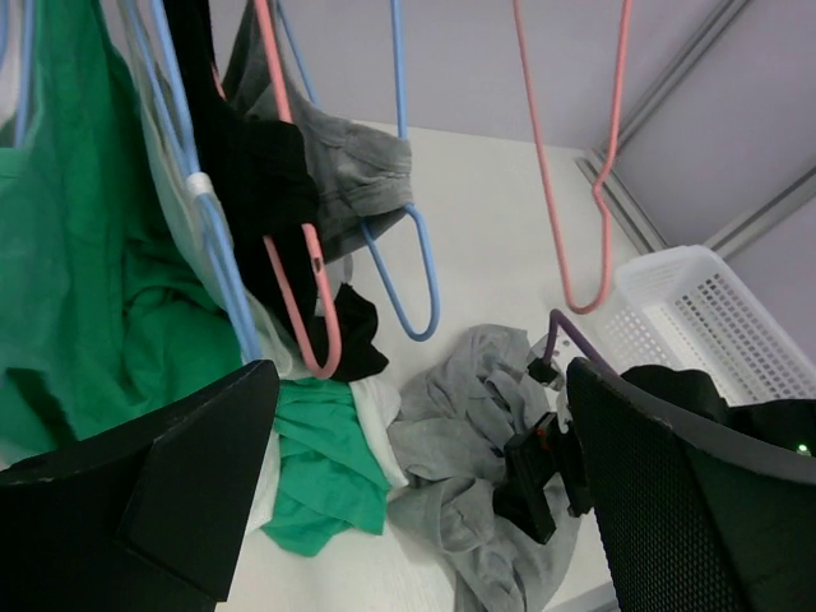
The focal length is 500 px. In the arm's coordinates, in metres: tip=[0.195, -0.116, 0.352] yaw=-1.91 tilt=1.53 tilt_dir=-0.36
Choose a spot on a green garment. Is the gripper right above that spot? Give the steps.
Green garment: pixel (333, 490)
Going straight down, the gripper lands at: (265, 569)
Error right in the picture ≈ 0.042 m
Error up in the picture ≈ 0.059 m
Picture right, in the arm's axes = (cos(yaw), sin(yaw)) = (cos(-1.91), sin(-1.91)) = (-0.333, -0.943)
Picture up, in the arm's axes = (-sin(yaw), cos(yaw)) = (0.943, -0.333)
Move = error right · picture right + error up · picture up = 0.042 · (-0.333, -0.943) + 0.059 · (0.943, -0.333) = (0.042, -0.059) m
New position = tip + move = (0.195, -0.116) + (0.042, -0.059) = (0.237, -0.175) m
Distance to move = √(0.042² + (-0.059)²) = 0.072 m
Lined up (within 0.02 m)? 0.072 ≥ 0.02, so no
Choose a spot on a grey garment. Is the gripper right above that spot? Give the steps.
Grey garment: pixel (474, 400)
Going straight down, the gripper lands at: (265, 569)
Error right in the picture ≈ 0.195 m
Error up in the picture ≈ 0.181 m
Picture right, in the arm's axes = (cos(yaw), sin(yaw)) = (cos(-1.91), sin(-1.91)) = (-0.333, -0.943)
Picture up, in the arm's axes = (-sin(yaw), cos(yaw)) = (0.943, -0.333)
Move = error right · picture right + error up · picture up = 0.195 · (-0.333, -0.943) + 0.181 · (0.943, -0.333) = (0.106, -0.244) m
New position = tip + move = (0.195, -0.116) + (0.106, -0.244) = (0.301, -0.360) m
Distance to move = √(0.106² + (-0.244)²) = 0.266 m
Lined up (within 0.02 m)? 0.266 ≥ 0.02, so no
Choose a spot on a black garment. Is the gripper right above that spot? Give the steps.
Black garment: pixel (253, 160)
Going straight down, the gripper lands at: (265, 569)
Error right in the picture ≈ -0.066 m
Error up in the picture ≈ 0.103 m
Picture right, in the arm's axes = (cos(yaw), sin(yaw)) = (cos(-1.91), sin(-1.91)) = (-0.333, -0.943)
Picture up, in the arm's axes = (-sin(yaw), cos(yaw)) = (0.943, -0.333)
Move = error right · picture right + error up · picture up = -0.066 · (-0.333, -0.943) + 0.103 · (0.943, -0.333) = (0.119, 0.028) m
New position = tip + move = (0.195, -0.116) + (0.119, 0.028) = (0.314, -0.088) m
Distance to move = √(0.119² + 0.028²) = 0.122 m
Lined up (within 0.02 m)? 0.122 ≥ 0.02, so no
